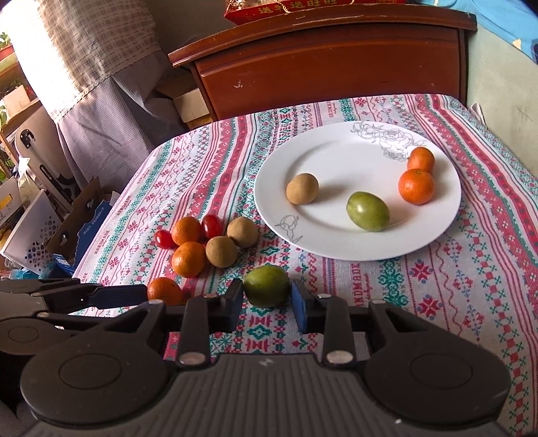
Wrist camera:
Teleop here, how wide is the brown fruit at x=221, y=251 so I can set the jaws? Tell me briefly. Somewhere near 2.6 cm.
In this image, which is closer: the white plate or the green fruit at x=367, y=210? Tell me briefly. Should be the green fruit.
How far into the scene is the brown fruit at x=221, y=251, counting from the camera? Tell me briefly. Approximately 19.8 cm.
